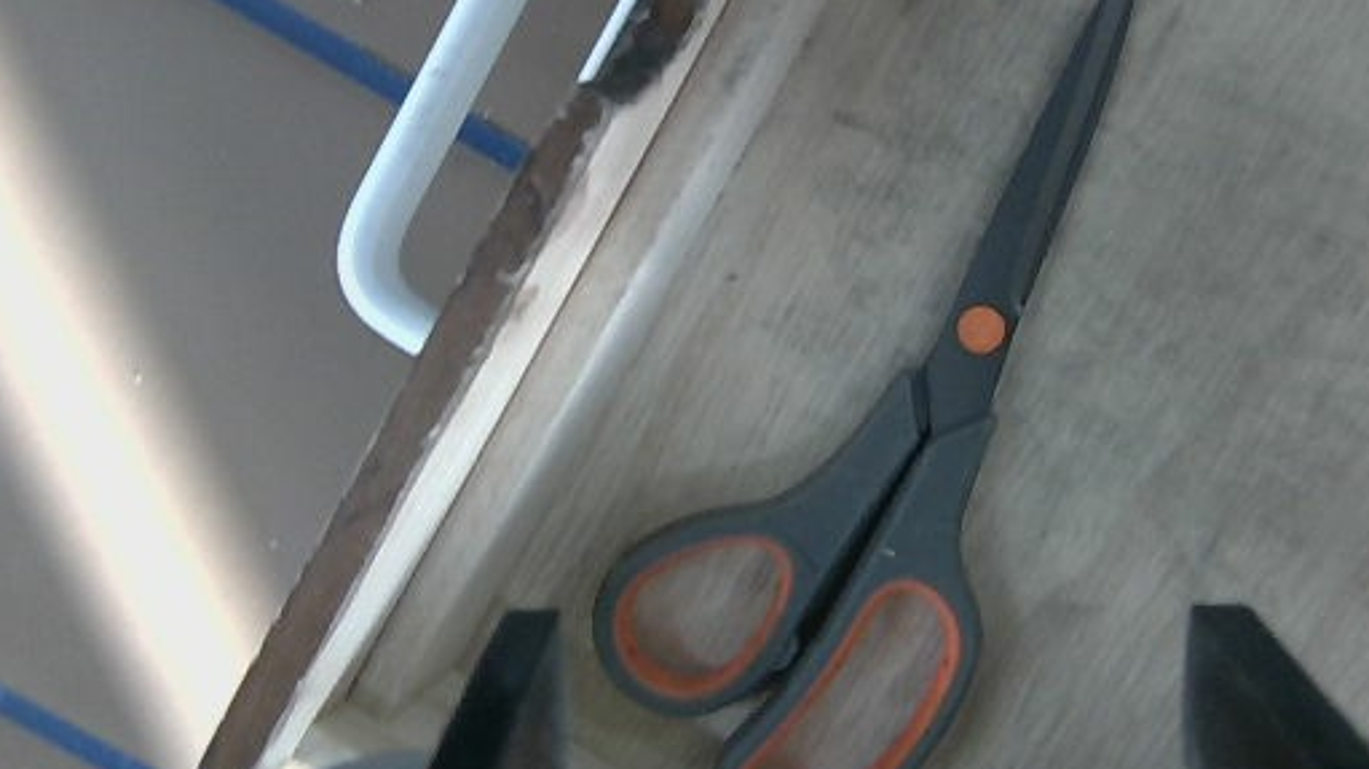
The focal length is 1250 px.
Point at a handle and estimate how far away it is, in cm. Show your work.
Location: (829, 751)
Edges: (835, 606), (966, 694)
Apparent span = √((966 - 835)² + (694 - 606)²) = 158 px
Physical span ≈ 3.2 cm
Depth = focal length · physical span / apparent span = 1250 · 3.2 / 158 = 25.3 cm
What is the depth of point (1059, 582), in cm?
26.0
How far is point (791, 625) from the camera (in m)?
0.261
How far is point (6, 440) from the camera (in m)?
0.388
